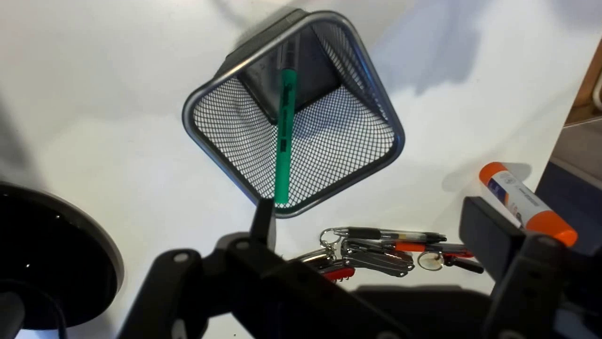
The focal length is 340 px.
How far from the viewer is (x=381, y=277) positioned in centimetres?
44.2

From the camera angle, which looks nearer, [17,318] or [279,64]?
[279,64]

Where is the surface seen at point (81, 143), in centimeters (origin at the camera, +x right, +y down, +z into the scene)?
(-18.9, -2.4, 29.3)

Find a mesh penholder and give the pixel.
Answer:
(340, 127)

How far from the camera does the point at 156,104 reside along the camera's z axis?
0.282 metres

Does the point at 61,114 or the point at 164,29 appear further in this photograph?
the point at 61,114

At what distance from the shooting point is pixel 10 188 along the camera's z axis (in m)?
0.303

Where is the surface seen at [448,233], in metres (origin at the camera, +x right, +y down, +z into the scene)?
(0.173, 0.073, 0.412)

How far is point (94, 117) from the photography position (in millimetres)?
282

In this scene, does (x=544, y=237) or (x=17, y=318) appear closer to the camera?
(x=544, y=237)

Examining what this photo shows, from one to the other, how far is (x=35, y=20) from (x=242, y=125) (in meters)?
0.158

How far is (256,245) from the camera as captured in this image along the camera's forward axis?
11.6cm

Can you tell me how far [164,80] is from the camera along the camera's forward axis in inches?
10.73

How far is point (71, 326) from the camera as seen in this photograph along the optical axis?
1.284 ft

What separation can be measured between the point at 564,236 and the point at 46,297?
0.484 m

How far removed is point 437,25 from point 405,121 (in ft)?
0.274

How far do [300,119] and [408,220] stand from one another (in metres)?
0.187

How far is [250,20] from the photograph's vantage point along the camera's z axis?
0.256 m
